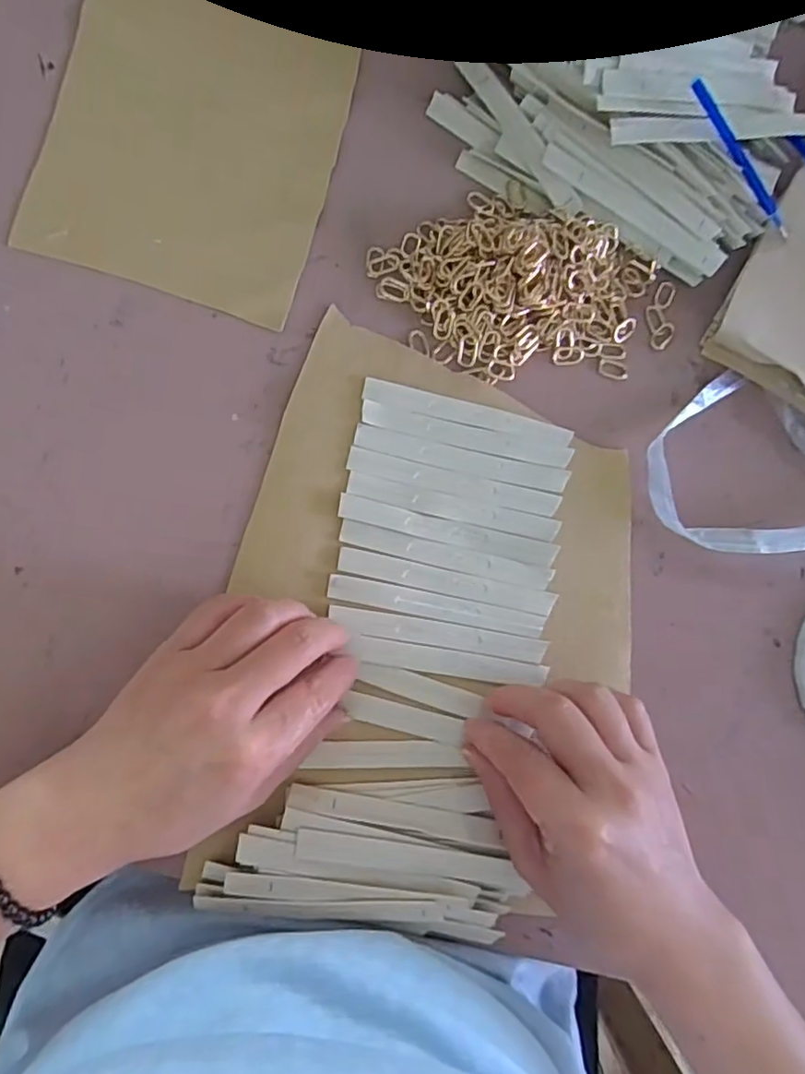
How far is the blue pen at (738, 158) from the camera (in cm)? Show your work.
Edge pixels: (695, 79), (784, 234)
Actual span parallel to the image plane ≈ 9.8 cm
Apparent span = sqrt((784 - 695)^2 + (234 - 79)^2) = 179 px
Focal length ≈ 620 px
Depth = focal length * actual span / apparent span = 620 * 9.8 / 179 = 33.9 cm
